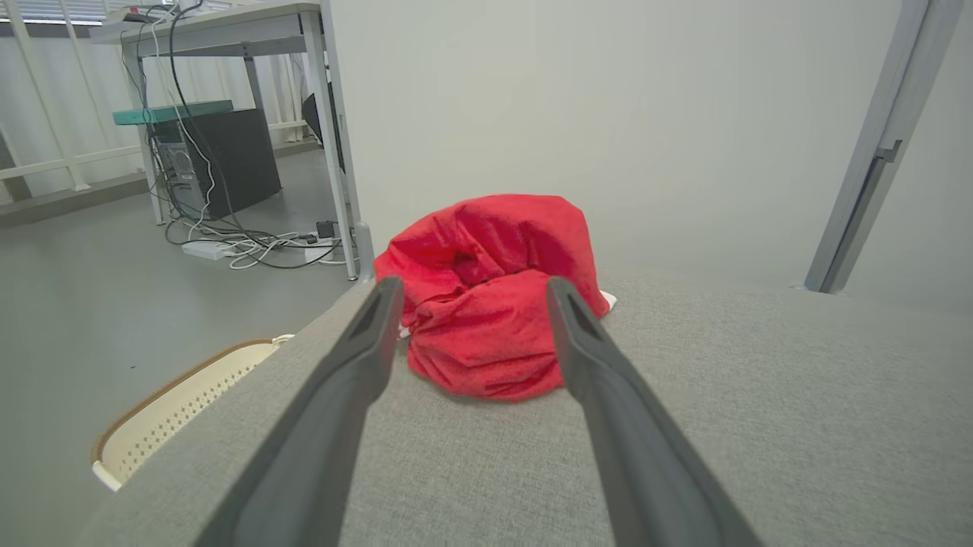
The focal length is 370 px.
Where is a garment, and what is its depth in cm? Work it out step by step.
Position in the image: (490, 292)
Endpoints: (465, 200), (530, 398)
Size in the image = √((530 − 465)² + (398 − 200)²) = 208 px
Real size ≈ 15.1 cm
Depth = focal length × real size / size in the image = 370 × 15.1 / 208 = 26.9 cm
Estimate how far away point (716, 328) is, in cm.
32.9
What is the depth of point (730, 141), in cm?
60.4
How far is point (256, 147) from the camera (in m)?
1.83
